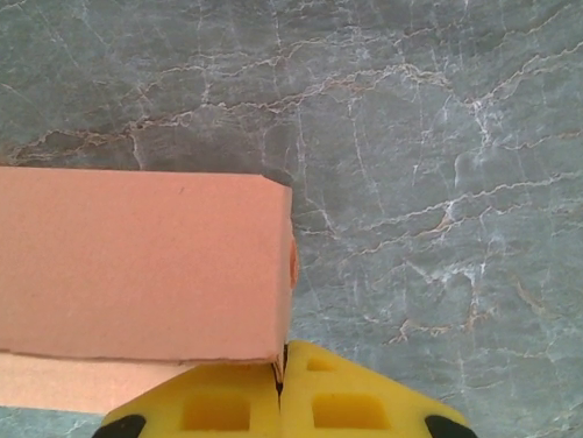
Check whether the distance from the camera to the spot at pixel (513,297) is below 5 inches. No.
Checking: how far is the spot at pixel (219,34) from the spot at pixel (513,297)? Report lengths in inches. 6.9 inches.
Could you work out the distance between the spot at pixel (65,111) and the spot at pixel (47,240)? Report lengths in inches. 4.8 inches.
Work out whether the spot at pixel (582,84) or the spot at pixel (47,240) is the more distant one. The spot at pixel (582,84).
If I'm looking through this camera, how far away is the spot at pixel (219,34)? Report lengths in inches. 7.2 inches.
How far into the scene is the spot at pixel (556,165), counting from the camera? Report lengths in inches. 7.8 inches.
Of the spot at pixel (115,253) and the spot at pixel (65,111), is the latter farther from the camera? Yes.
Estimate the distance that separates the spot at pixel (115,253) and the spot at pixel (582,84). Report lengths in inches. 7.8 inches.
